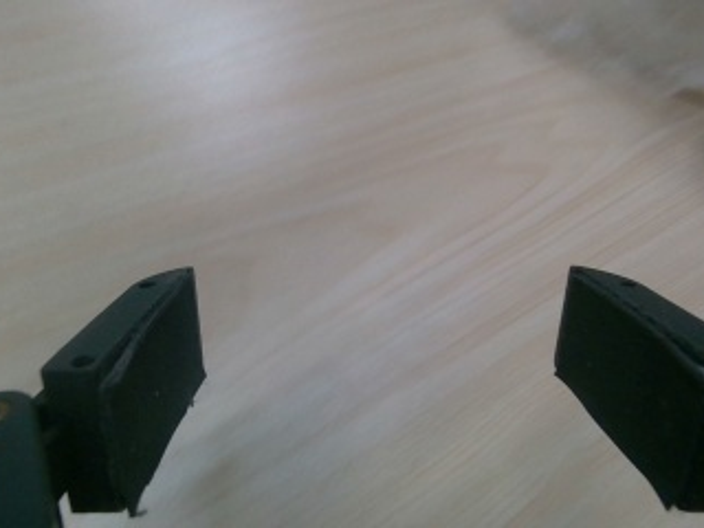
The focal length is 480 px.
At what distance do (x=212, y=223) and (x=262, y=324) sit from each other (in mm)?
44

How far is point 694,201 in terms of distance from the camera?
0.701ft

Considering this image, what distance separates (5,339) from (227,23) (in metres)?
0.180

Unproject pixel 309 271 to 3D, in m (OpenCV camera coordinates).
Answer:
(-0.015, 0.003, 0.165)

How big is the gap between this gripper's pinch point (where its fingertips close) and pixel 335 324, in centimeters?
4.5

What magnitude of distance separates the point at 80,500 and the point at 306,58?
21.3cm

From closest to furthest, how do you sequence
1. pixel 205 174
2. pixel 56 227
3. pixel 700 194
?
pixel 56 227 < pixel 205 174 < pixel 700 194

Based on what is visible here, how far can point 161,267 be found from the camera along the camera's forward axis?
15.8 cm

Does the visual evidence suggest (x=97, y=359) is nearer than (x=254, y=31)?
Yes

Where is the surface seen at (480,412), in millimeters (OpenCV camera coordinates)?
(39, 45, 147)

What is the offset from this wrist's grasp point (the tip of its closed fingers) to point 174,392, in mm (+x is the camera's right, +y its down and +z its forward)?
(-36, 15, -31)

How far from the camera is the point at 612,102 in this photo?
9.69 inches

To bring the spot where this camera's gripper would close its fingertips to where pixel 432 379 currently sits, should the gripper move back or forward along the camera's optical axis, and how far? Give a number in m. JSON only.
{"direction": "forward", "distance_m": 0.037}

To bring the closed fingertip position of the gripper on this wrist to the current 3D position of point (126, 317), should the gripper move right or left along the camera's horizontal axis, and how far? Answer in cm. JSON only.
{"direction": "left", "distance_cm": 4.1}

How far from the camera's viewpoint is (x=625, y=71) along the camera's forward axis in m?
0.257

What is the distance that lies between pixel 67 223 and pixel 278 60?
123mm

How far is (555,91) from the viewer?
9.63 inches

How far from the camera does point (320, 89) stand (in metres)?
0.219

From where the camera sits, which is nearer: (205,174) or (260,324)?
(260,324)

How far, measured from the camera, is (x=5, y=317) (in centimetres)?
14.1

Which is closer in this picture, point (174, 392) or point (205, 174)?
point (174, 392)

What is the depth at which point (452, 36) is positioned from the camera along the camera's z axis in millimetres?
260

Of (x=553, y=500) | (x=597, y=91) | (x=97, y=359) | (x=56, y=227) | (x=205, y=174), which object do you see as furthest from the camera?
(x=597, y=91)

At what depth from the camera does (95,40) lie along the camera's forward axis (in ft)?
0.709

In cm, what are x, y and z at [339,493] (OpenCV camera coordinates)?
(-0.3, 6.2, 12.9)

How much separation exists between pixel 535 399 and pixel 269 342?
86 millimetres

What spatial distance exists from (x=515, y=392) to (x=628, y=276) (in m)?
0.073
